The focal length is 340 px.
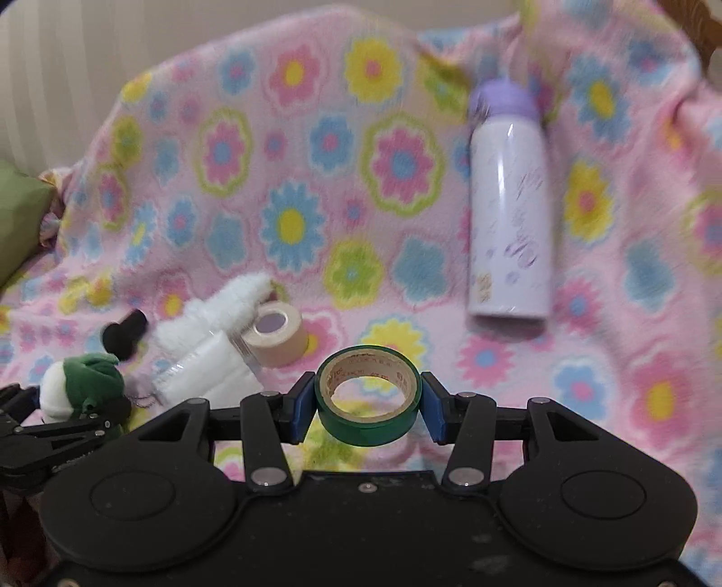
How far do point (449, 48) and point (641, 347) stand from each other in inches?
11.21

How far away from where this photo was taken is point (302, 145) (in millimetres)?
259

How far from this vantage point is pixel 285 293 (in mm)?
293

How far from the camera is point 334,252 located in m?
0.278

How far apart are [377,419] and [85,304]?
1.306 ft

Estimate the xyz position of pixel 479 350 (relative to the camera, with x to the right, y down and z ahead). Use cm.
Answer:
(7.6, 3.5, 22.7)

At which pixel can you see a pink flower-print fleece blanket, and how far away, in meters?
(316,190), 0.268 meters

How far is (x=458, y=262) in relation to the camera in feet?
0.868

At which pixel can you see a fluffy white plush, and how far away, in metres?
[217, 312], 0.234 metres

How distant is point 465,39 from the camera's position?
0.235 m

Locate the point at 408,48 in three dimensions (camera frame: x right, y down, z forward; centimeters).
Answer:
(3.3, -21.6, 23.0)

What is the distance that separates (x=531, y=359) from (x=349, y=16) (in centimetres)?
31.3

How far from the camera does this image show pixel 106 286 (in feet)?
0.992

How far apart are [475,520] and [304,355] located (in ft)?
0.709

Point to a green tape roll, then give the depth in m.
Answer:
(368, 398), 0.212 m

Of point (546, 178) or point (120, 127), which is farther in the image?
point (120, 127)

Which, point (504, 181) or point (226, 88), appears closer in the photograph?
point (504, 181)

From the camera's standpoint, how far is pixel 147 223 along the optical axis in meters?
0.302

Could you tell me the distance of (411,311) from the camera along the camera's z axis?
268 mm

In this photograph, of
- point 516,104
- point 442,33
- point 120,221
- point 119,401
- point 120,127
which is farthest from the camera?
point 120,221
